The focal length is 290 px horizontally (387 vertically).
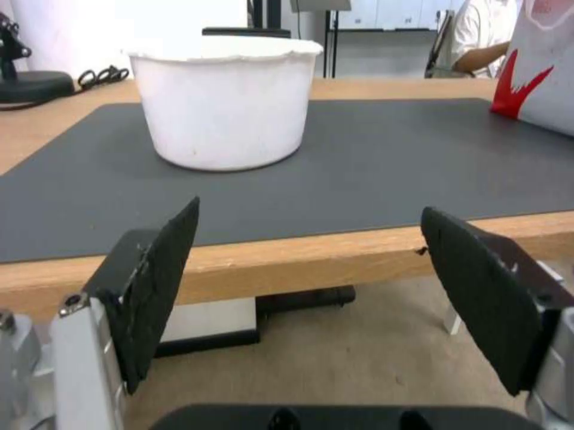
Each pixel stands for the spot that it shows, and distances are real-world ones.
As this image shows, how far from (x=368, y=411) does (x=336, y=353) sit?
1.144 meters

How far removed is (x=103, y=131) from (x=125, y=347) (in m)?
0.420

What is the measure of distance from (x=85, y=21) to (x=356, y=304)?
1.206 m

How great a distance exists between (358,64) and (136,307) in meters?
3.199

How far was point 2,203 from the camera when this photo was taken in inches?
10.32

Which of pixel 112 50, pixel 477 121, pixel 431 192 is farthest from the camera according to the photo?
pixel 112 50

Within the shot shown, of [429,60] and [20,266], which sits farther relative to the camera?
[429,60]

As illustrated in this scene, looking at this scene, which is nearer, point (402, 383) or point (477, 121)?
point (477, 121)

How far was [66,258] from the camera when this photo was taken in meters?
0.216

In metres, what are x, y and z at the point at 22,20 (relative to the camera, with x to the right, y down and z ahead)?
(-0.625, -0.346, 0.678)

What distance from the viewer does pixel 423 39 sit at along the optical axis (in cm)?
294.6

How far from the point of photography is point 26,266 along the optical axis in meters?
0.210

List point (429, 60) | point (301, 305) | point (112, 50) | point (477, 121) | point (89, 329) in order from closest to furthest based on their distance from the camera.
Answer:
point (89, 329), point (477, 121), point (112, 50), point (301, 305), point (429, 60)

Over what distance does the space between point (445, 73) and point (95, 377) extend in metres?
2.384

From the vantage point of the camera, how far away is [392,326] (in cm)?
122.5

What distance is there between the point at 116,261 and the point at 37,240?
0.651 ft

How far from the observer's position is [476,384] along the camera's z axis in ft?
3.418

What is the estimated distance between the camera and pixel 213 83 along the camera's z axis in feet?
0.895

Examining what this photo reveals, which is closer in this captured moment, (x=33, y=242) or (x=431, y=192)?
(x=33, y=242)

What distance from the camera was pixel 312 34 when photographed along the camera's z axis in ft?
8.750

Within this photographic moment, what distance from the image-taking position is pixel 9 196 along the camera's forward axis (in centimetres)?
27.1

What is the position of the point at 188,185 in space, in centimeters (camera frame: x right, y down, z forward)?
(-10.2, -2.4, 30.1)

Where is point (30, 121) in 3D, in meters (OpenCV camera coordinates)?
(-0.406, -0.112, 0.453)
